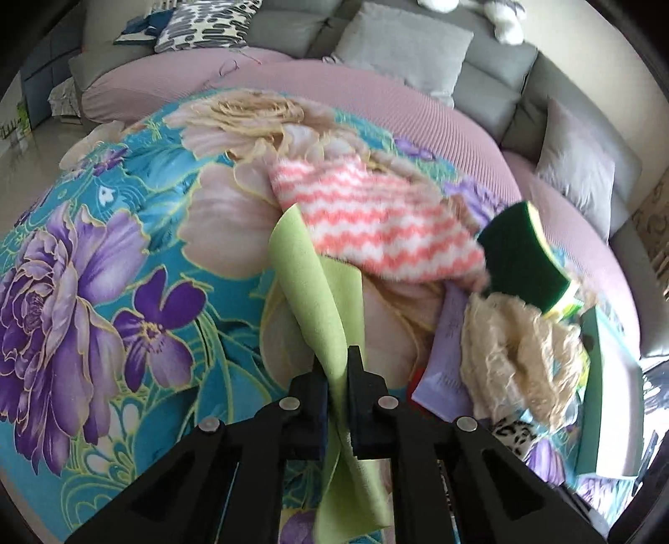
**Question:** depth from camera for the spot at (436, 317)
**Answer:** The camera is 17.2 centimetres from the spot at (436, 317).

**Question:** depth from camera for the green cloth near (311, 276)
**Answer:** The camera is 12.0 centimetres from the green cloth near (311, 276).

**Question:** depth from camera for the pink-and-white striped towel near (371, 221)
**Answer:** The camera is 17.1 centimetres from the pink-and-white striped towel near (371, 221).

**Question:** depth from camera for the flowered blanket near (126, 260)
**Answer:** The camera is 13.3 centimetres from the flowered blanket near (126, 260).

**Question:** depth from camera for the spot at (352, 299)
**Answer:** The camera is 14.8 centimetres from the spot at (352, 299).

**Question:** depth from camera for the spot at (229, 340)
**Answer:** The camera is 13.2 centimetres from the spot at (229, 340).

